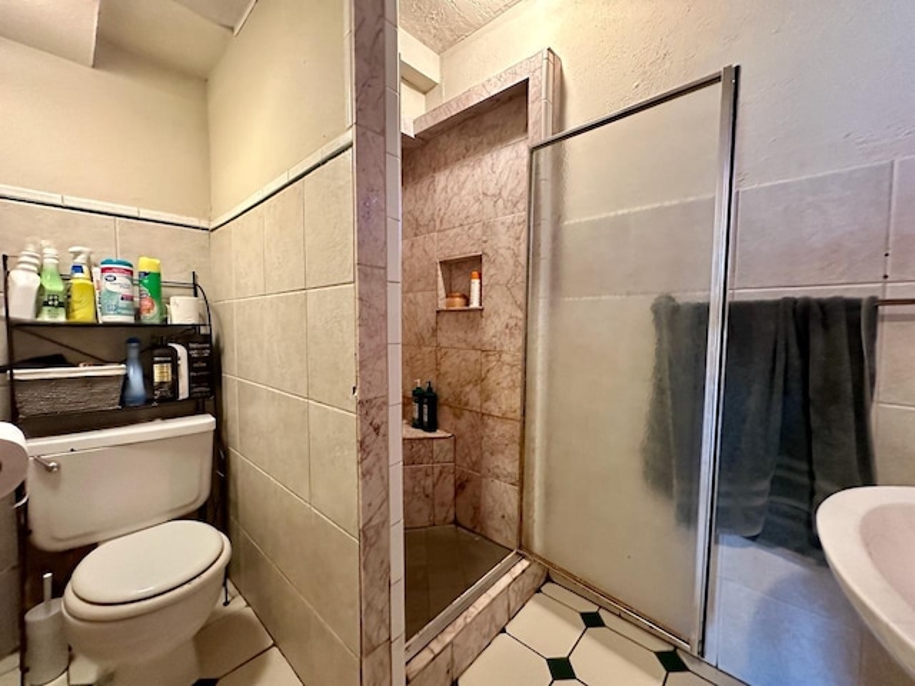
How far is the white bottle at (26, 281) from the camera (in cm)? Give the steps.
Opposite edges: (27, 244), (24, 319)
True size ≈ 21.3 cm
Apparent size = sqrt((27 - 24)^2 + (319 - 244)^2) = 75 px
Focal length ≈ 380 px
Distance from the camera = focal length * true size / apparent size = 380 * 21.3 / 75 = 107.9 cm
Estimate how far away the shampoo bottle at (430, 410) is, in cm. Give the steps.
Opposite edges: (430, 381), (430, 432)
True size ≈ 28.1 cm
Apparent size = 432 - 381 = 51 px
Distance from the camera = focal length * true size / apparent size = 380 * 28.1 / 51 = 209.4 cm
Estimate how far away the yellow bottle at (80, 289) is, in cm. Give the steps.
Opposite edges: (82, 246), (82, 322)
True size ≈ 23.4 cm
Apparent size = 322 - 246 = 76 px
Distance from the camera = focal length * true size / apparent size = 380 * 23.4 / 76 = 117.0 cm
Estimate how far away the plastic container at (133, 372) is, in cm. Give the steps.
Opposite edges: (134, 337), (134, 407)
True size ≈ 23.0 cm
Apparent size = 407 - 337 = 70 px
Distance from the camera = focal length * true size / apparent size = 380 * 23.0 / 70 = 124.9 cm
